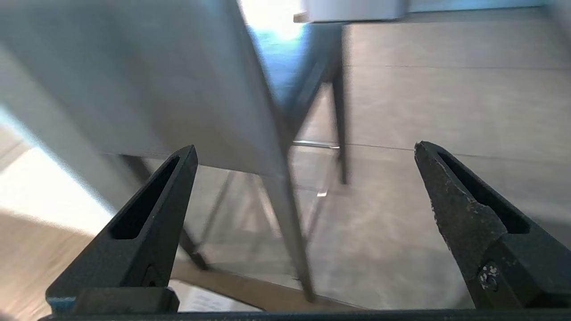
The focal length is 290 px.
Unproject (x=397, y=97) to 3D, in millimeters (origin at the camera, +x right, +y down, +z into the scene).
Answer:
(492, -291, 1282)

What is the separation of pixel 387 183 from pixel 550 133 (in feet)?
2.008

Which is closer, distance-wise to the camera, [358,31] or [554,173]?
[554,173]

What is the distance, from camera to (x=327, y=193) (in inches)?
39.75

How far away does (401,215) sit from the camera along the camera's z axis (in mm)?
908

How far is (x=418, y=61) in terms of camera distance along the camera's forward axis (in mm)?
1431

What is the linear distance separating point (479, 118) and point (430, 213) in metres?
0.509

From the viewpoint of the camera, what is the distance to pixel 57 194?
1.210 metres

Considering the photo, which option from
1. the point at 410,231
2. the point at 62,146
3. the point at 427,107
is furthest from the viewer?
the point at 427,107

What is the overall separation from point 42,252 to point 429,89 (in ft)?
5.453

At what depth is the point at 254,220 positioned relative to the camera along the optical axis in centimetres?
98.1

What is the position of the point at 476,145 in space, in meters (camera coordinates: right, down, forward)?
(0.688, -0.065, 1.043)

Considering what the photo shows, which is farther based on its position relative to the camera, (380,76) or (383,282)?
(380,76)

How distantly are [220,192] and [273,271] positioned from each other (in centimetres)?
37.6

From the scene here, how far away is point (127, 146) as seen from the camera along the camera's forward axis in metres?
0.483

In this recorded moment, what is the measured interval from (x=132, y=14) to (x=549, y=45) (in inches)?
70.25

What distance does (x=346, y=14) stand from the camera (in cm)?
181.3

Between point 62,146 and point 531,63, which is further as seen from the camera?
point 531,63

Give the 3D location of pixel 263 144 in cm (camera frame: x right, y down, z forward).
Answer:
(-2.8, -2.3, 35.5)

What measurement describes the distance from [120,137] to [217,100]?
0.794ft

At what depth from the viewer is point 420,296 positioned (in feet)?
2.449

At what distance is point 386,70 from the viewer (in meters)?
1.434

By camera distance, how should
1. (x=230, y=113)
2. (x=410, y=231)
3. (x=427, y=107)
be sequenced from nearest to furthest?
1. (x=230, y=113)
2. (x=410, y=231)
3. (x=427, y=107)
